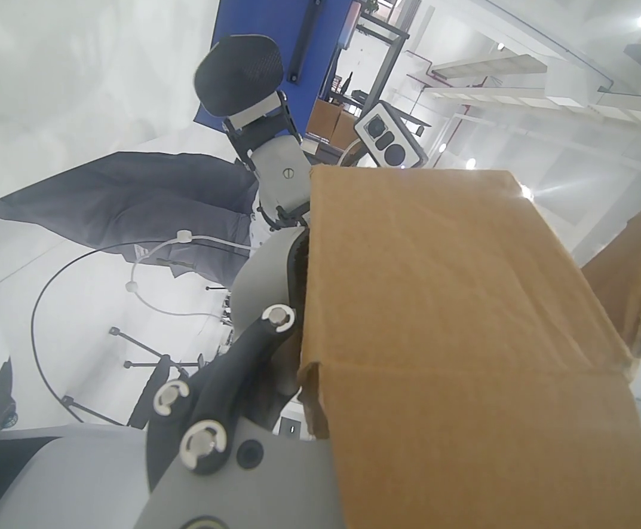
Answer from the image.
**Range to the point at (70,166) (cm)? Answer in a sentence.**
The camera sees the point at (70,166) at a depth of 24.7 cm.

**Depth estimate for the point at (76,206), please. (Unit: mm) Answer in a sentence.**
Looking through the camera, the point at (76,206) is about 647 mm away.

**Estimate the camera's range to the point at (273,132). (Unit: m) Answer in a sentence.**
The depth of the point at (273,132) is 0.211 m.

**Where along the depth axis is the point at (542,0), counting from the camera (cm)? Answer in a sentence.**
From the viewpoint of this photo, the point at (542,0) is 405.7 cm away.

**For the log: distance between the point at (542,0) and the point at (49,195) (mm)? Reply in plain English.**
Straight-line distance, the point at (542,0) to the point at (49,195): 6757 mm.

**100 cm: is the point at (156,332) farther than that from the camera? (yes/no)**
Yes.

